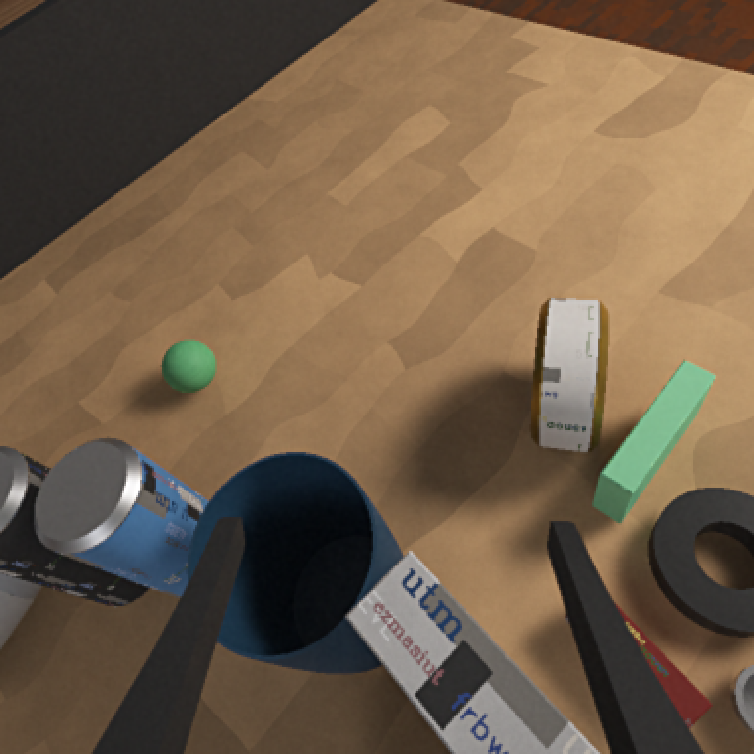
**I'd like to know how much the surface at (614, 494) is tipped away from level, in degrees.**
89 deg.

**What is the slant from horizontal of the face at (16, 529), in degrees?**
89 deg.

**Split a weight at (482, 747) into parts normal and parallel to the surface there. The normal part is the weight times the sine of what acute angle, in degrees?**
90 deg.

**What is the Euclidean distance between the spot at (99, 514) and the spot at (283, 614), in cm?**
12 cm.

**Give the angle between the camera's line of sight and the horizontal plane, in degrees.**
57 deg.

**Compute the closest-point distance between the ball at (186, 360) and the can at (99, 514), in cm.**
10 cm.

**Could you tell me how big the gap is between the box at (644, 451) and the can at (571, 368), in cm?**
1 cm.

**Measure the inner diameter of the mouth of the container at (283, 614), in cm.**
8 cm.

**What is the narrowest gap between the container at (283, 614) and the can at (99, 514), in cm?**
3 cm.

